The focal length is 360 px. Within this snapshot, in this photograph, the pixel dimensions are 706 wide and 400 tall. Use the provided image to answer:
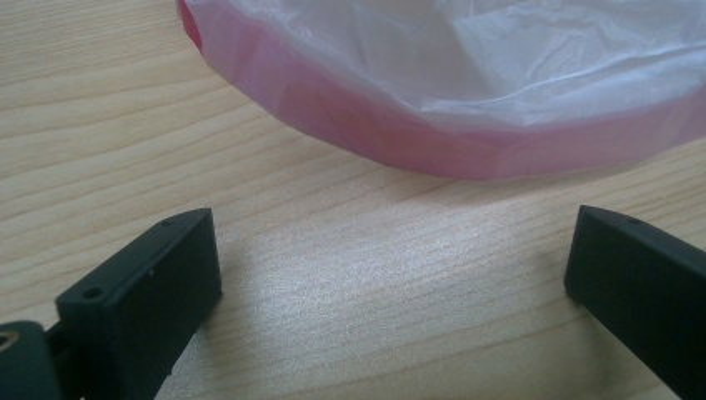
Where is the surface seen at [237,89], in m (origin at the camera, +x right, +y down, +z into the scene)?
(-0.042, -0.040, 0.131)

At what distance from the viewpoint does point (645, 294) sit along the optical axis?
67mm

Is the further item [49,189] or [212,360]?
[49,189]

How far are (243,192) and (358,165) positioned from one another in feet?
0.122

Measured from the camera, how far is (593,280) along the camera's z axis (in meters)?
0.079

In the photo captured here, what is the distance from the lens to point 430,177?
0.116m

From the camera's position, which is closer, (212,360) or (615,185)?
(212,360)

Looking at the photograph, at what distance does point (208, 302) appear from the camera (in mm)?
86

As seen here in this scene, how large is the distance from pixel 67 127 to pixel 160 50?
0.044m

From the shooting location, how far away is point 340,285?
0.330ft

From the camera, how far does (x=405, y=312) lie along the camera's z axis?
0.098 m

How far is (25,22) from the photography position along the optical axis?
14.7 centimetres

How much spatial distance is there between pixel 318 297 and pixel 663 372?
74 millimetres

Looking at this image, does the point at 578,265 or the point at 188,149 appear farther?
the point at 188,149

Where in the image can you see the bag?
(467,92)

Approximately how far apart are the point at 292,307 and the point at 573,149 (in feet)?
0.323

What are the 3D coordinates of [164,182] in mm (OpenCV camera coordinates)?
(-60, -6, 115)

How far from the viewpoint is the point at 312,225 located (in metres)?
0.108
